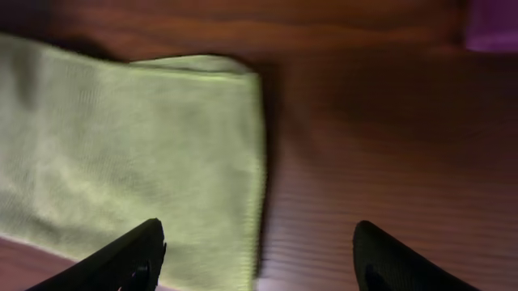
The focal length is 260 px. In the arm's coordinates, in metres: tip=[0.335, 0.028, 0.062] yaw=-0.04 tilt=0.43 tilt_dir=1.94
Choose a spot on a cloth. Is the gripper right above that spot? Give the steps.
Cloth: at (132, 138)
Where the gripper would land: (278, 195)
Error right in the picture ≈ -0.104 m
Error up in the picture ≈ 0.035 m
Picture right, in the arm's axes = (cos(yaw), sin(yaw)) = (cos(-0.04), sin(-0.04)) = (0.999, -0.040)
Picture up, in the arm's axes = (-sin(yaw), cos(yaw)) = (0.040, 0.999)
Move = error right * picture right + error up * picture up = -0.104 * (0.999, -0.040) + 0.035 * (0.040, 0.999) = (-0.102, 0.039) m
New position = tip + move = (0.335, 0.028) + (-0.102, 0.039) = (0.233, 0.067) m
Length of the move = sqrt((-0.102)^2 + 0.039^2) = 0.109 m
Lined up (within 0.02 m)? 0.109 >= 0.02, so no
